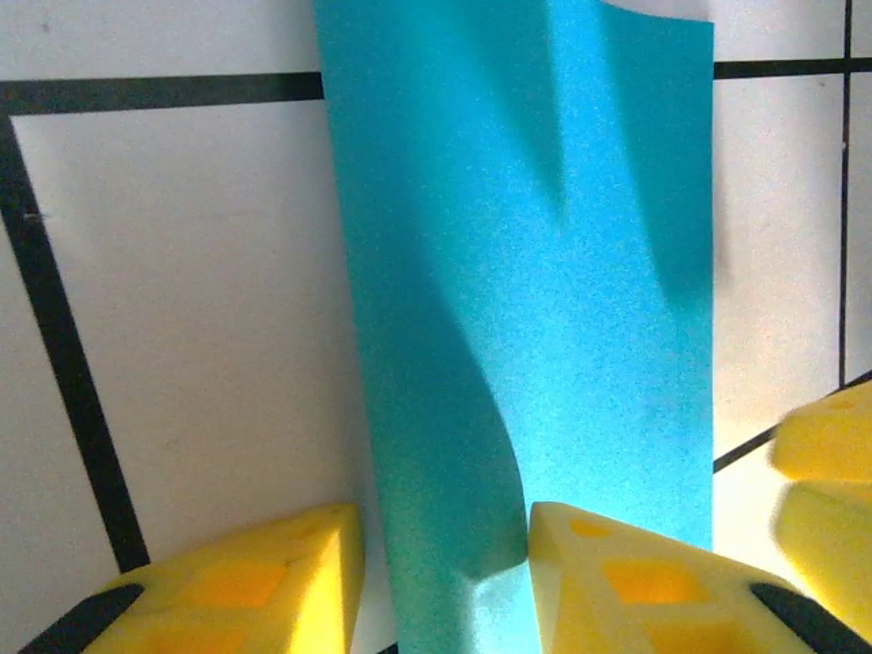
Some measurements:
How do I reposition the tool tip sideways and up or down so it's aimed at the curled sheet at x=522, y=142 in meters? Roughly is fine.
The horizontal and vertical correction to target the curled sheet is 0.01 m right and 0.06 m up.
How much further along its pointing direction must the tool tip go to reach the level of the curled sheet in meters? Roughly is fine.
Along the tool axis, the curled sheet sits beyond the tool tip by 0.03 m.
